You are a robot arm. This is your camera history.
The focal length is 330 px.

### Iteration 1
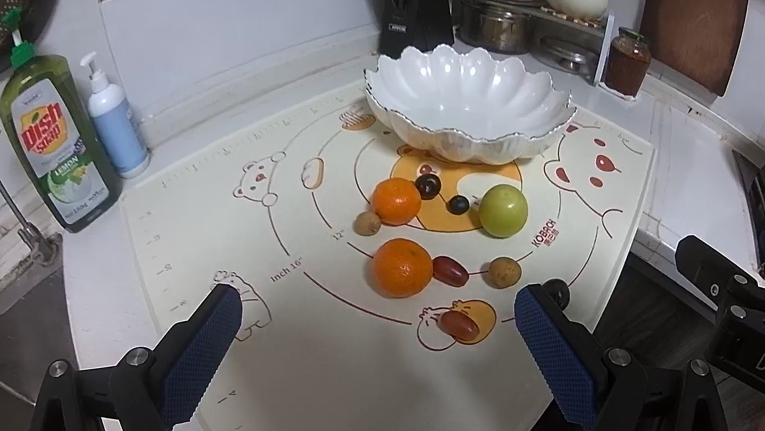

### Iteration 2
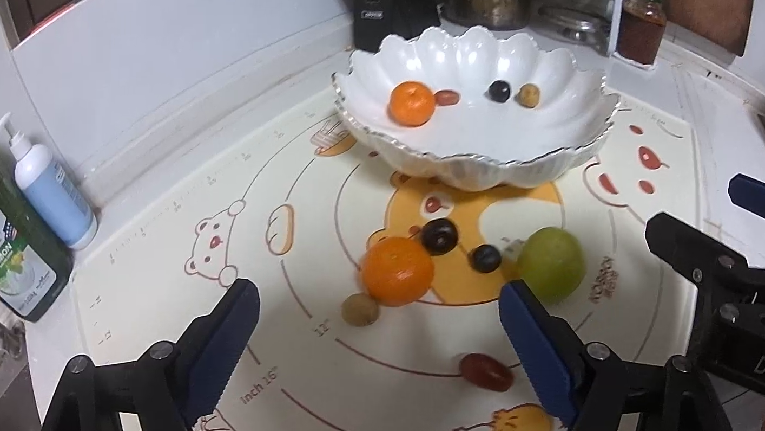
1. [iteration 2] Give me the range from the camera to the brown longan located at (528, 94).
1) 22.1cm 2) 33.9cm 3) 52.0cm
2) 33.9cm
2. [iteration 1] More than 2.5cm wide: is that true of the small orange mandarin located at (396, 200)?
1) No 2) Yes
2) Yes
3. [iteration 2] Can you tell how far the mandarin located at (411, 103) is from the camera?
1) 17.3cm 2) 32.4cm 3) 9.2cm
2) 32.4cm
